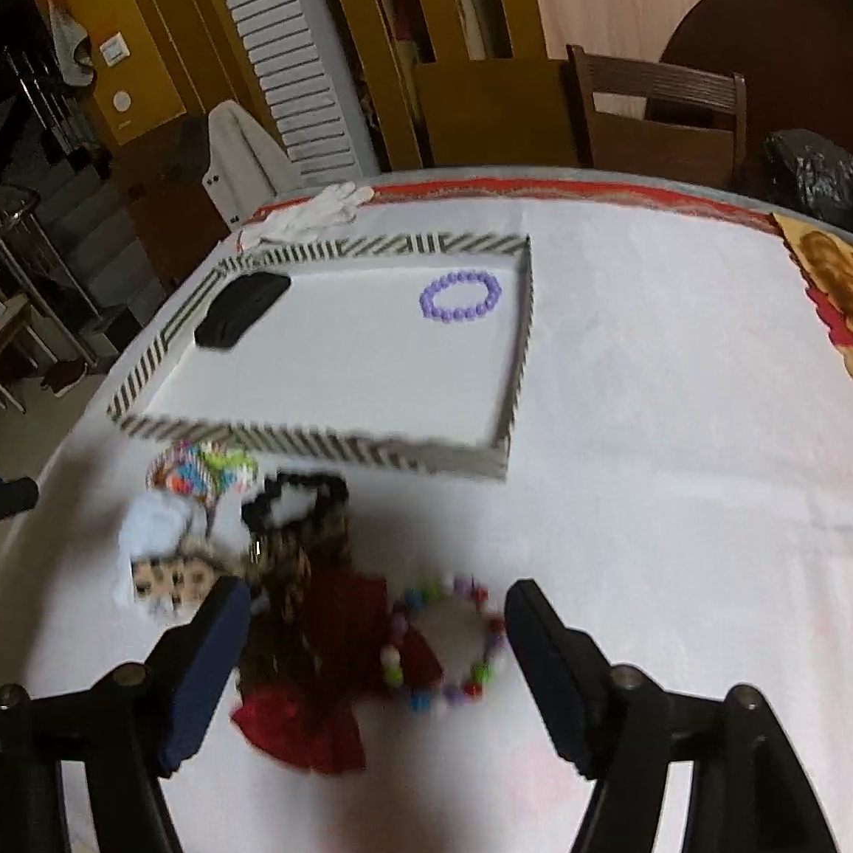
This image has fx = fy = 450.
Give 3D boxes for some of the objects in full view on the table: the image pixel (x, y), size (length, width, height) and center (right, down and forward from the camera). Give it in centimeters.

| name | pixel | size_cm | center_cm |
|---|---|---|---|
| black scrunchie | [331, 489] | [6.4, 4.5, 2.5] | [-8.0, 4.7, 25.8] |

